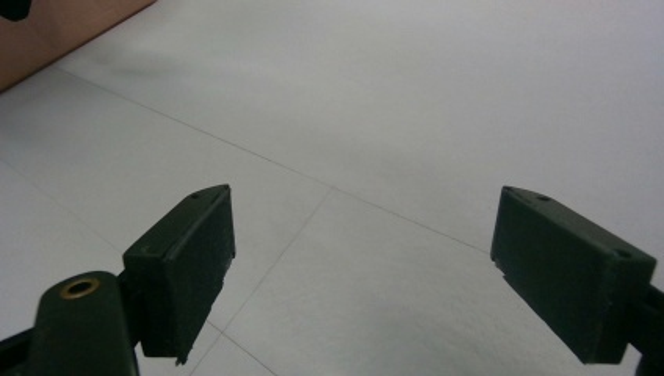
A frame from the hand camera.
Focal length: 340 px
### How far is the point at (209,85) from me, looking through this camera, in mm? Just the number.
281

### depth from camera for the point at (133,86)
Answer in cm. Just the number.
29.5

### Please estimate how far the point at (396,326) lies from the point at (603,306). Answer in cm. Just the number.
9.7

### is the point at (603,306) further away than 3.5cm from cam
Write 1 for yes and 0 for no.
1

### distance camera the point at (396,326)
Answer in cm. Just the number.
15.1

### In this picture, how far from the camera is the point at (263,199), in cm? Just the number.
20.3

